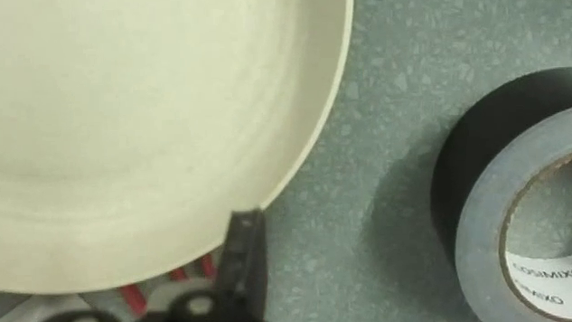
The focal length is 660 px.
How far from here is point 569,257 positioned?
324 millimetres

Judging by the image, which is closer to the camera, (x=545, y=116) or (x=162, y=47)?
(x=545, y=116)

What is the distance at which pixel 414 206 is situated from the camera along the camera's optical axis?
315 millimetres

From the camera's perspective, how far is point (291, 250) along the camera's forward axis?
0.32 m

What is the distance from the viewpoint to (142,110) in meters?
0.29

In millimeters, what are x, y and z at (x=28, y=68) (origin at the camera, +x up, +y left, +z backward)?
(39, 109, -285)

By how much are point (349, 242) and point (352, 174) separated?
0.120 feet

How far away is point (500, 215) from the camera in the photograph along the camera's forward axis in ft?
0.85

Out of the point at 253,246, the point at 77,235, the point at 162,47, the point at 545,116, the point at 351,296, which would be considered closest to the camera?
the point at 253,246

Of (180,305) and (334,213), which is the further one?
(334,213)

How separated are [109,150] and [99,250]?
4.5cm

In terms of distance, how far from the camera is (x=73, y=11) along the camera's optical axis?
0.28 metres

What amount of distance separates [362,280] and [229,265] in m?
0.21

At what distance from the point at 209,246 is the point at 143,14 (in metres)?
0.10

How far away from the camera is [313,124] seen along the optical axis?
10.33 inches

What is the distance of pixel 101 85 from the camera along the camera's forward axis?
0.943 ft

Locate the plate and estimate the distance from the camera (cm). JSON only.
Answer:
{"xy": [45, 35], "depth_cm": 28.0}

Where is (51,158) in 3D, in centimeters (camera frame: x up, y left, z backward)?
(0.1, 10.5, -30.0)

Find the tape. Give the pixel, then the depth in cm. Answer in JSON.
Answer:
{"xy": [482, 232], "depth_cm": 26.1}
